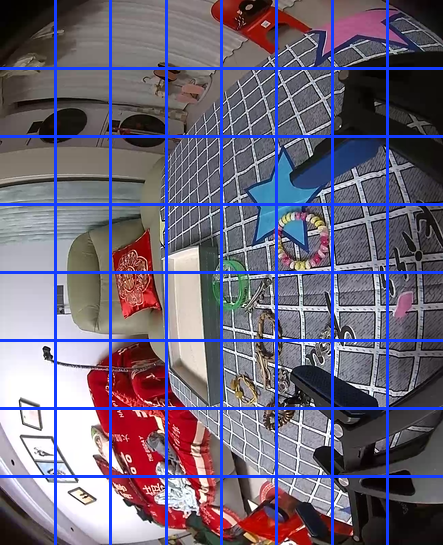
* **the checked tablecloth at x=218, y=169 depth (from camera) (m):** 0.34
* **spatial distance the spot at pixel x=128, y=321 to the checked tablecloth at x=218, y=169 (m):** 1.17
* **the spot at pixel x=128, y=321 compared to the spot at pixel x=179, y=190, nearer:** spot at pixel x=179, y=190
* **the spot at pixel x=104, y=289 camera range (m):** 1.21
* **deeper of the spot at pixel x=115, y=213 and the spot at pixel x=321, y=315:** spot at pixel x=115, y=213
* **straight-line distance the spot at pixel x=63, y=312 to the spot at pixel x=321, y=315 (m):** 1.97
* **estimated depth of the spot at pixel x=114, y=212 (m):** 1.24
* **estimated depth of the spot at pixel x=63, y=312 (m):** 1.36
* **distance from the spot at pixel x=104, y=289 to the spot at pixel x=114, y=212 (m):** 0.53
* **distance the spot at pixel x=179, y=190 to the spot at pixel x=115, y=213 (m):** 1.05
